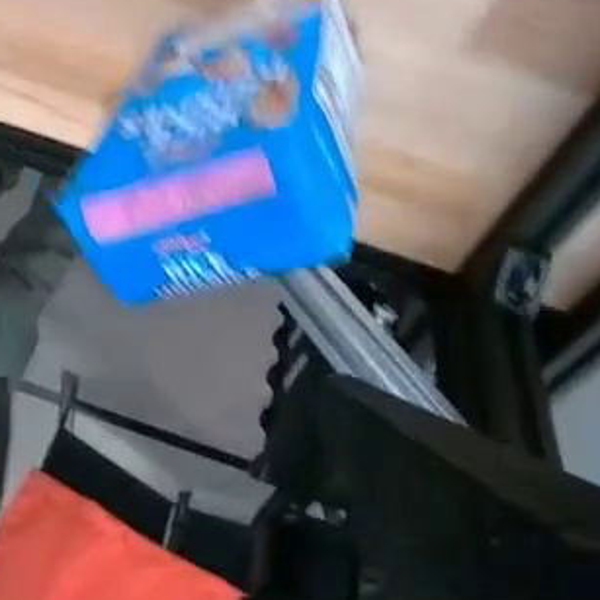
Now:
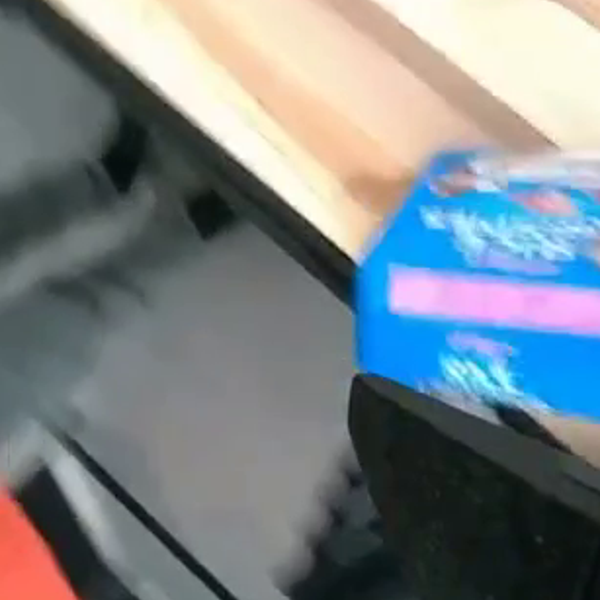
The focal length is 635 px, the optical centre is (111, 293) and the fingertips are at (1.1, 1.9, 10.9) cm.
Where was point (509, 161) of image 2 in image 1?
[206, 29]
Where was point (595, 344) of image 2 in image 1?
[261, 206]
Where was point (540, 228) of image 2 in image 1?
[216, 98]
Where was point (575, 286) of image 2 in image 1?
[230, 156]
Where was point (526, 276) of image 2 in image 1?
[192, 163]
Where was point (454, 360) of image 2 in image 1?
[172, 262]
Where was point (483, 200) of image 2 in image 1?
[175, 85]
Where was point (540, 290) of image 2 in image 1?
[198, 175]
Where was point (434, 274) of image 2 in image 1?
[118, 193]
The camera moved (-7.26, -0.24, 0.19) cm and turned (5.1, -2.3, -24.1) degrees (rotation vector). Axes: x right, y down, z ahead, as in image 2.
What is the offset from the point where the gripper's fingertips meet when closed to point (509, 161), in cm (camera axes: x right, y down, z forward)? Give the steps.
In image 1: (206, 29)
Lens distortion: small
Without the rotation = (206, 29) rotated by (-5.1, 2.3, 24.1) degrees = (315, 154)
Shift in x = 315 - 509 = -194 px
Pixels from centre = 315 - 111 = 204 px
Depth = (focal length * move right - pixels from centre * move ahead) / shift = (635 * (-7.26) - 204 * 0.19) / (-194) = (-4610.1 - 38.76) / (-194) = -4648.86 / (-194) = 24.0 cm
Right of the camera: about 15.2 cm
Down from the camera: about -5.0 cm
From the fingertips = (right, down, depth) - fingertips = (15.2, -5.0, 24.0) - (1.1, 1.9, 10.9) = (14.1, -6.9, 13.1) cm
Between the fingers? no
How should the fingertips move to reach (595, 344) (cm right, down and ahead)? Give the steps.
In image 1: (261, 206)
Lens distortion: small
Without the rotation = (261, 206) rotated by (-5.1, 2.3, 24.1) degrees = (298, 335)
Shift in x = 298 - 595 = -297 px
Pixels from centre = 298 - 111 = 187 px
Depth = (focal length * move right - pixels from centre * move ahead) / shift = (635 * (-7.26) - 187 * 0.19) / (-297) = (-4610.1 - 35.53) / (-297) = -4645.63 / (-297) = 15.6 cm
Right of the camera = (x - centre x) * depth / focal length = (595 - 111) * 15.6 / 635 = 11.9 cm
Down from the camera = (y - centre y) * depth / focal length = (344 - 293) * 15.6 / 635 = 1.3 cm
From the fingertips = (right, down, depth) - fingertips = (11.9, 1.3, 15.6) - (1.1, 1.9, 10.9) = (10.8, -0.6, 4.7) cm
Between the fingers? no
